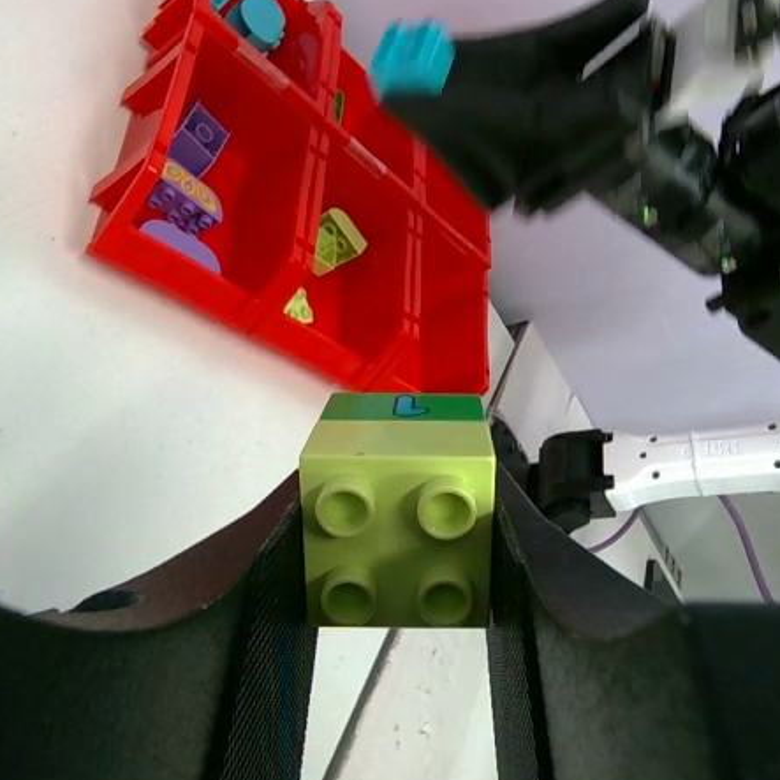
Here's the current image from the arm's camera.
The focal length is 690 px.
(1) Would lifting the red tray at 143,159 straight up in the picture leave it on the left side of the image?
Solution: yes
(2) Would a gripper nudging the red tray at 143,159 straight to the image's vertical midline push it left or right?
Solution: right
